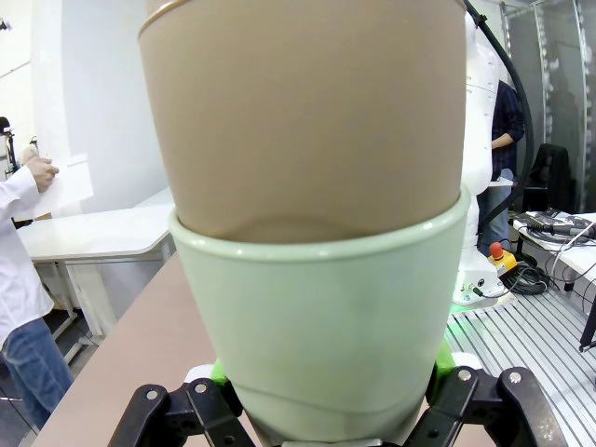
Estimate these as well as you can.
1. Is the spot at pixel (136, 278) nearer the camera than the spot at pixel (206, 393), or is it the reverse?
spot at pixel (206, 393)
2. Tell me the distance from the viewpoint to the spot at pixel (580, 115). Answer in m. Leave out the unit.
2.09
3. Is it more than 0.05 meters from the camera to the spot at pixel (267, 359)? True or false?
true
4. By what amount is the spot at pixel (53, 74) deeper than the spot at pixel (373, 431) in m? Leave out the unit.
1.30
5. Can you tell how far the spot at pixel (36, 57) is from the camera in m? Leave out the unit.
1.33
